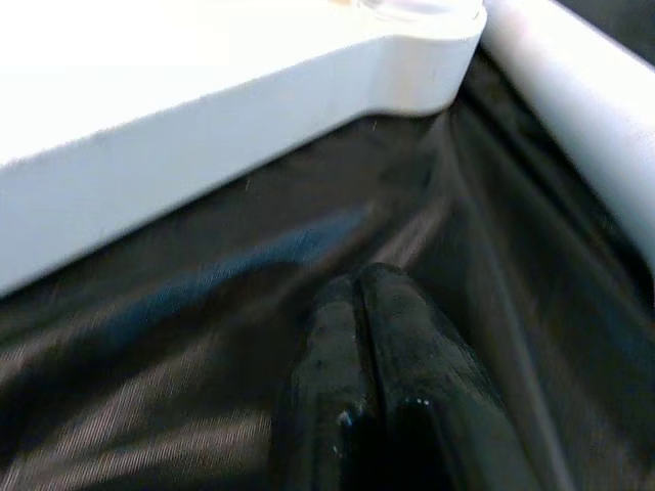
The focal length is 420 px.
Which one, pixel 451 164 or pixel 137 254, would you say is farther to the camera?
pixel 451 164

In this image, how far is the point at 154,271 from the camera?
10.9 cm

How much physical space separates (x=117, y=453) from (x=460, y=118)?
0.554 feet

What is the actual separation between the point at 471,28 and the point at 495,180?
0.209ft

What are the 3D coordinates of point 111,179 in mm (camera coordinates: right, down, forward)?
(-55, -15, 104)

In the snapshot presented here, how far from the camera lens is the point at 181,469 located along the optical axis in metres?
0.08

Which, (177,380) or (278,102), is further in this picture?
(278,102)

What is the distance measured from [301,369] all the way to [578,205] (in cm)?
12.1

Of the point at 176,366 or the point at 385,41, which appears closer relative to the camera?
the point at 176,366

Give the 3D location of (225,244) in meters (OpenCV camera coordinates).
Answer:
(-0.029, 0.001, 0.118)

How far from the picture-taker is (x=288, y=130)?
14.0 centimetres

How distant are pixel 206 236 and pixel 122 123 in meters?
0.04

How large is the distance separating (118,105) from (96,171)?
0.057 ft

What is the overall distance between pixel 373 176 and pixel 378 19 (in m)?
0.06

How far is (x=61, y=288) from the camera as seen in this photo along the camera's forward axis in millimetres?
103

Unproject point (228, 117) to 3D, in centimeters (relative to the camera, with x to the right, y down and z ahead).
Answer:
(-2.8, -3.6, 11.9)

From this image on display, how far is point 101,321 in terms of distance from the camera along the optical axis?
0.10 m

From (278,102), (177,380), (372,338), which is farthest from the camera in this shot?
(278,102)

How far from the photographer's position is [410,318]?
0.07m

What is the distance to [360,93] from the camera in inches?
6.23

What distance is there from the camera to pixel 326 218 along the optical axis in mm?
128

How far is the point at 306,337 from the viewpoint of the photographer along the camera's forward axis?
0.07 meters

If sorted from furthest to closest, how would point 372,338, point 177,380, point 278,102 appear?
point 278,102, point 177,380, point 372,338
